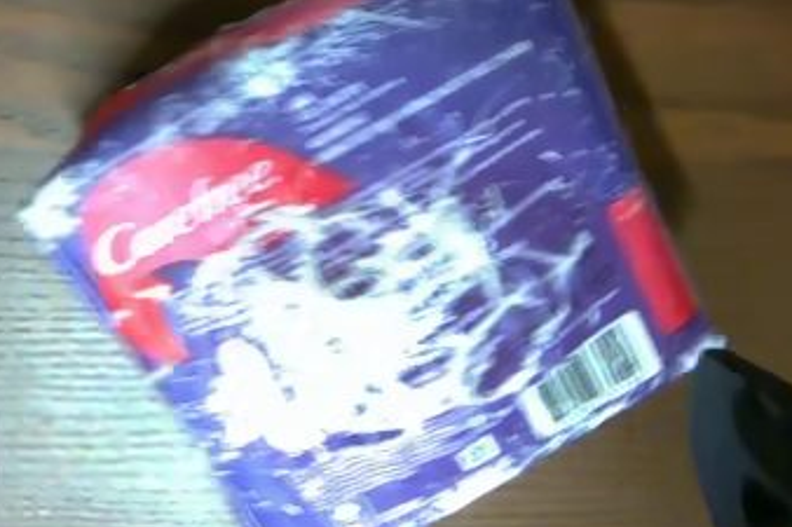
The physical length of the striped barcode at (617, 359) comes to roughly 3 centimetres.
